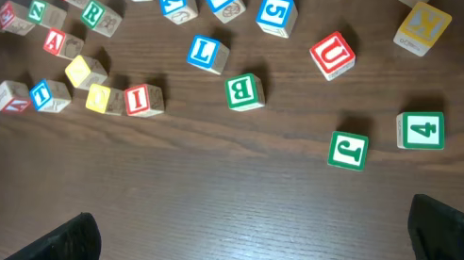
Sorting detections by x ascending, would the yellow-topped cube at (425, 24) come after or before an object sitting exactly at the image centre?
after

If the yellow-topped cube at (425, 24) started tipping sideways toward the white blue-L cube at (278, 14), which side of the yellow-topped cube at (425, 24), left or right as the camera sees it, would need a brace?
left

